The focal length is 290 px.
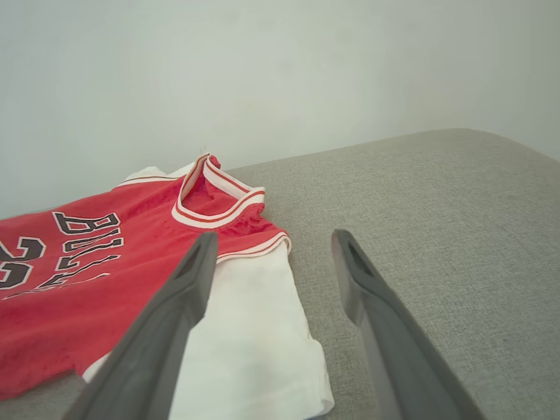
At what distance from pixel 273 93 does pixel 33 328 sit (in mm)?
509

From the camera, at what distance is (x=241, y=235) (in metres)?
0.254

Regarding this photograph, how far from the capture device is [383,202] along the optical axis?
0.285 m

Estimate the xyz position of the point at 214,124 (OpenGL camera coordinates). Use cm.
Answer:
(-12.8, 17.1, -58.6)

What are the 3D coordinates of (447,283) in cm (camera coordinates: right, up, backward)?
(11.8, -5.1, -19.2)

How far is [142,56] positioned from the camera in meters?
0.527

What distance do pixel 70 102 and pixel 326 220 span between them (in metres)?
0.569

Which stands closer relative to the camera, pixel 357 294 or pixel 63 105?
pixel 357 294

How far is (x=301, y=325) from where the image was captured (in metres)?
0.175

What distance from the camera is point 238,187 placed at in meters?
0.324

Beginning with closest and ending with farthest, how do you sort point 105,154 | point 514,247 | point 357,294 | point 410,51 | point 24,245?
point 357,294
point 514,247
point 24,245
point 410,51
point 105,154

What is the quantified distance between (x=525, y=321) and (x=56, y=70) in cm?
74.2

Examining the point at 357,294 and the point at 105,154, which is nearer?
the point at 357,294

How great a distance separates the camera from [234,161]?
2.036 ft

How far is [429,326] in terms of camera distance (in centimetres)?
16.9

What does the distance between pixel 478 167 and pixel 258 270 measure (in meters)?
0.288

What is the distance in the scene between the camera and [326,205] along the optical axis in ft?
0.976

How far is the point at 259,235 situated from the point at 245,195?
0.170 feet

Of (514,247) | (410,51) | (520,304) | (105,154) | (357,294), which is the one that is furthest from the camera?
(105,154)

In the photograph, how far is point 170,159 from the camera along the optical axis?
61.3 centimetres

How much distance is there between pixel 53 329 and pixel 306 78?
53.7 cm

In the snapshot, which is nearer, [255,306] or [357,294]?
[357,294]

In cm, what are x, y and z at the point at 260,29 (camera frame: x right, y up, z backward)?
(-3.3, 31.7, -51.8)
